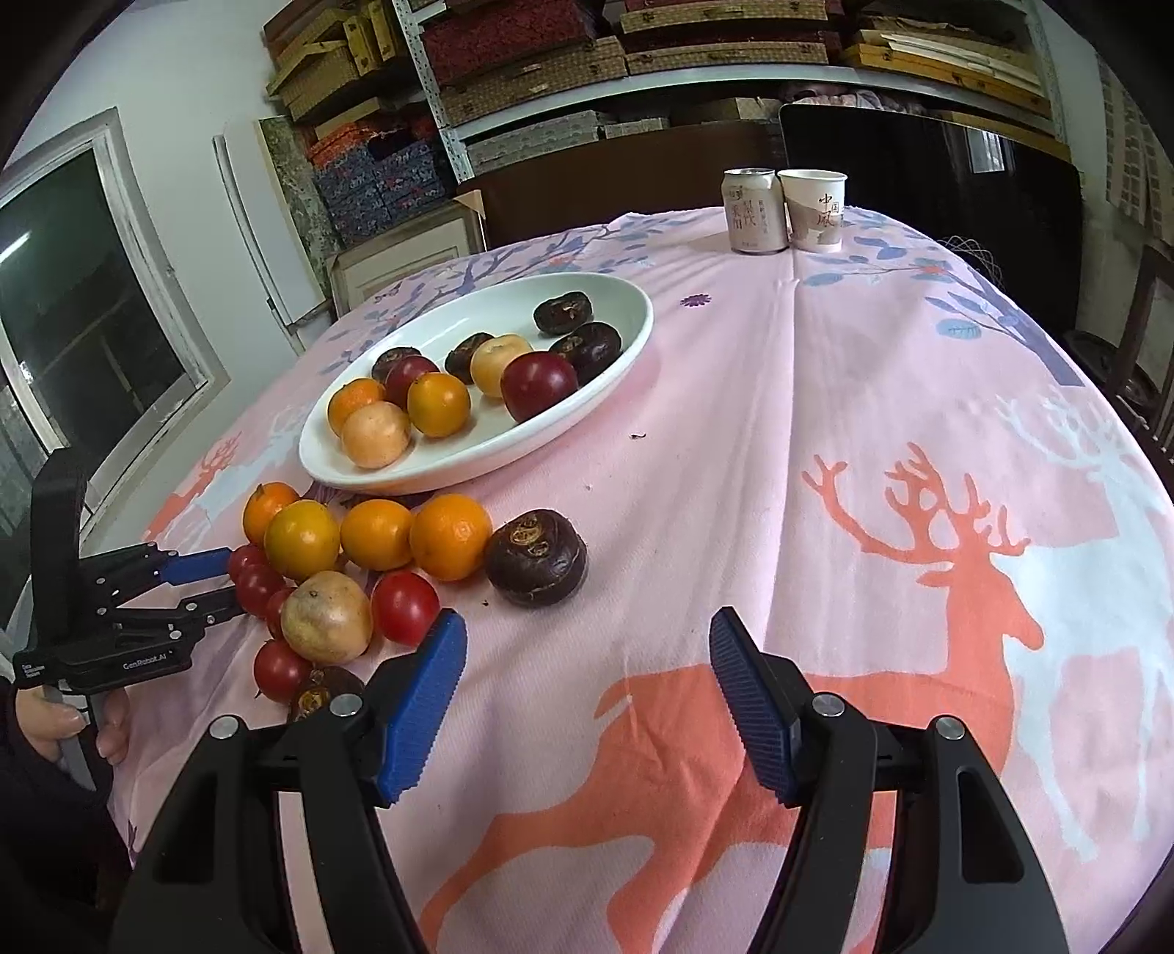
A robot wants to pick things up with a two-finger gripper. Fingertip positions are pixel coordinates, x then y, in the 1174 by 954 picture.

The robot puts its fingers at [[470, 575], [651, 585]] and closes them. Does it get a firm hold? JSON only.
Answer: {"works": false, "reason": "finger_hits_object"}

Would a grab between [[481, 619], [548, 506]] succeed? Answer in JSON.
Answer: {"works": true}

